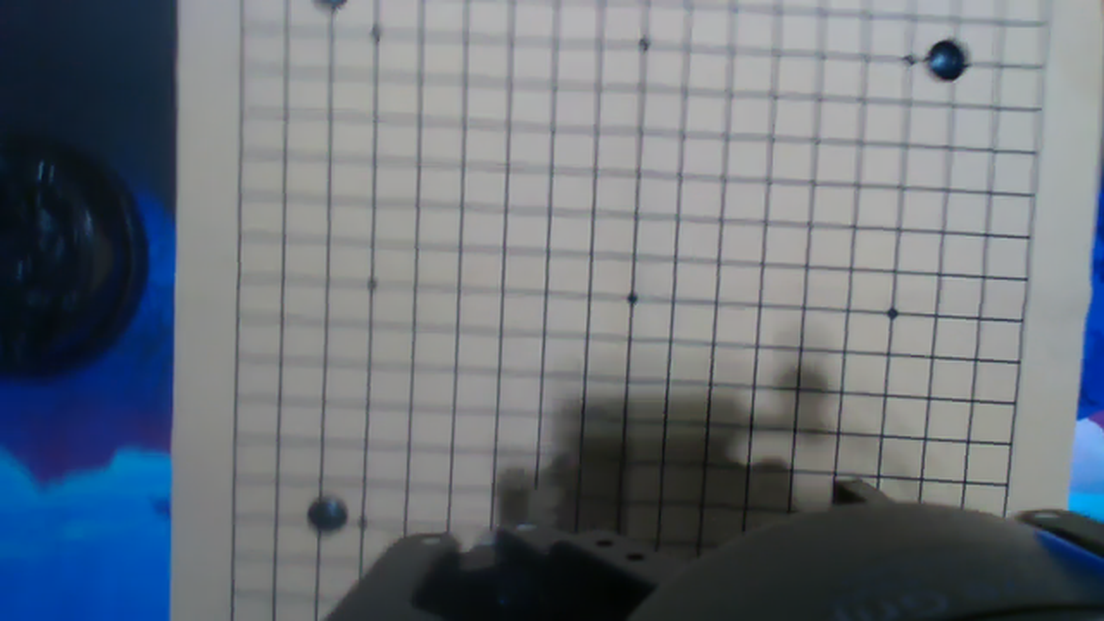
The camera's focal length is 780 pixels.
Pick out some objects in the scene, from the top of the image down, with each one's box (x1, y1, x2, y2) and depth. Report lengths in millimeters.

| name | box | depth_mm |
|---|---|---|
| beige go board | [174, 0, 1102, 621] | 422 |
| black go stone | [925, 40, 969, 81] | 416 |
| round black bowl | [0, 136, 148, 376] | 376 |
| black go stone | [307, 495, 348, 533] | 433 |

